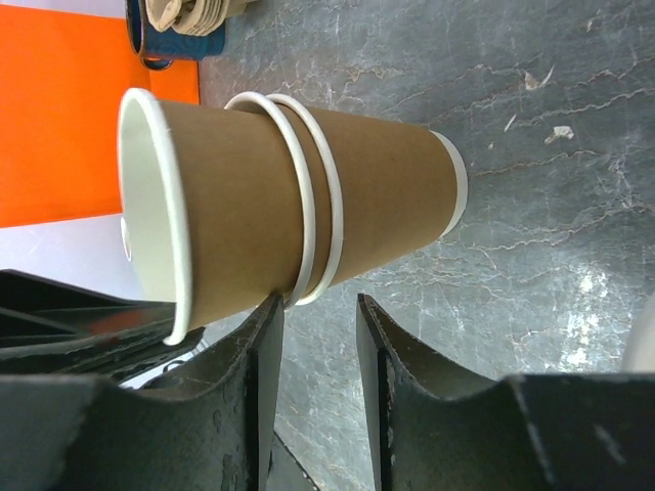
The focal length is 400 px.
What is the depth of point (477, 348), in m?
0.210
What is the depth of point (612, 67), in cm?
14.1
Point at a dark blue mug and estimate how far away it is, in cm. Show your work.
Location: (158, 48)
Edges: (127, 28), (213, 55)
Span in pixels = √((213 - 127)² + (55 - 28)²) = 90 px
Real span ≈ 8.5 cm
Depth = focal length × real span / span in pixels = 400 × 8.5 / 90 = 37.8 cm
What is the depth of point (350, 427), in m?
0.327
